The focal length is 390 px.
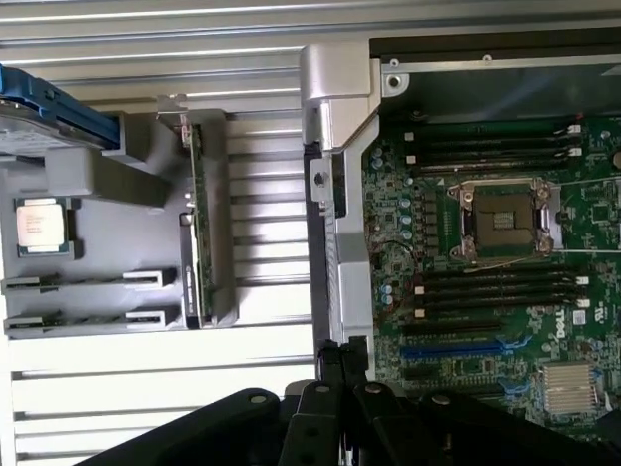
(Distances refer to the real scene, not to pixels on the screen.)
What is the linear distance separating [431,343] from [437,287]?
0.052m

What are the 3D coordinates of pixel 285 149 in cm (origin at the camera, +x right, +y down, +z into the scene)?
(-2.4, -7.9, 37.4)

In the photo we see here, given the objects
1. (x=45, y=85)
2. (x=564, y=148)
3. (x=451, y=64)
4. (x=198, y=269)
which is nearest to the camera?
(x=451, y=64)

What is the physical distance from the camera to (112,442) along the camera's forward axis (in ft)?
1.230

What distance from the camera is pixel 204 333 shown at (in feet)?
1.227

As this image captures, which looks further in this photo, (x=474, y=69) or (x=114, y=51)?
(x=114, y=51)

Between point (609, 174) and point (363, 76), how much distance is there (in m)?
0.292

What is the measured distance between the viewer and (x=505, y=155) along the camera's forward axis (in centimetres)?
35.9

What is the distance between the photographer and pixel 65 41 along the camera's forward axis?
37.7 cm

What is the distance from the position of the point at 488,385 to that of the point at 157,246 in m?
0.336

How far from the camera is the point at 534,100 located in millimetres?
308

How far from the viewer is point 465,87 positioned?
0.850 feet

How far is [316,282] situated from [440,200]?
5.39 inches

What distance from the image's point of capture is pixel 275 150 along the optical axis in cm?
37.5

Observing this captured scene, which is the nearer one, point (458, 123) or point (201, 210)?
point (201, 210)

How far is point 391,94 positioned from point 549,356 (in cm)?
30.2

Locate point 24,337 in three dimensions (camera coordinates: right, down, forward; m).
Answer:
(-0.275, 0.101, 0.371)

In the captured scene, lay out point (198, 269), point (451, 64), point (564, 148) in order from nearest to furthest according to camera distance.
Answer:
1. point (451, 64)
2. point (198, 269)
3. point (564, 148)

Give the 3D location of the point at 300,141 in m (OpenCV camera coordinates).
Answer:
(-0.010, -0.087, 0.374)

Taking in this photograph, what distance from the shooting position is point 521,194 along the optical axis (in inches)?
14.16

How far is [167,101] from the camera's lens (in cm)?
25.3

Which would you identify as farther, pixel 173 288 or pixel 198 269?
pixel 173 288

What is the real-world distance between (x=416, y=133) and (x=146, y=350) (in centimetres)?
32.6
